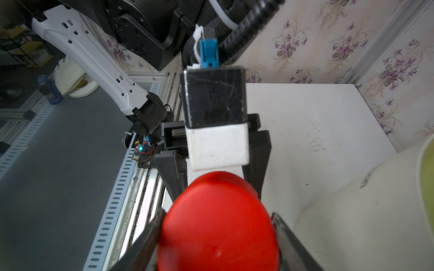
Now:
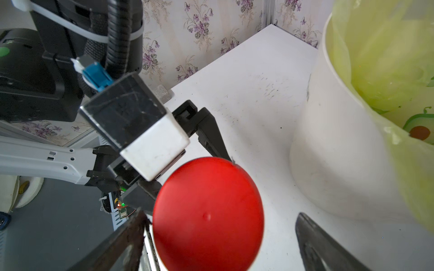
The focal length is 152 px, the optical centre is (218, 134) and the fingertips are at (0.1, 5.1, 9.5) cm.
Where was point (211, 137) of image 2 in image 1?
[256, 161]
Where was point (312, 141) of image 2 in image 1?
[341, 226]
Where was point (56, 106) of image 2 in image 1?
[157, 53]
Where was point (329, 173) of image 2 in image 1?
[339, 267]
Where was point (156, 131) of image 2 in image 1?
[227, 133]
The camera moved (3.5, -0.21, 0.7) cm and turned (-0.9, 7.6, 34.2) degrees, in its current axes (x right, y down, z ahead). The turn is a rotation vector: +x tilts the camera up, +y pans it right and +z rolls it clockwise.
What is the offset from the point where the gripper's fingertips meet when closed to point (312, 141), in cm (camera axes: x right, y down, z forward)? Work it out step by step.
Same point in image 1: (341, 226)
Lens distortion: small, but non-square pixels can throw off triangulation
Estimated depth ≈ 21.2 cm
Right of the camera ≈ 13.1 cm
Down from the camera ≈ 0.8 cm
From the fingertips = (right, down, depth) - fingertips = (13.1, 0.8, 21.2) - (0.1, 5.1, 9.5) = (13.0, -4.3, 11.7) cm
Would closing now pinch that exact spot? no
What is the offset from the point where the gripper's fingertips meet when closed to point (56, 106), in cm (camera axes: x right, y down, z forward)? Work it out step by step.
Same point in image 1: (157, 53)
Lens distortion: small, but non-square pixels can throw off triangulation
Estimated depth ≈ 15.6 cm
Right of the camera ≈ -16.7 cm
Down from the camera ≈ -2.7 cm
From the fingertips = (right, down, depth) - fingertips = (-16.7, -2.7, 15.6) - (0.1, 5.1, 9.5) = (-16.8, -7.8, 6.1) cm
Would closing now pinch that exact spot? no
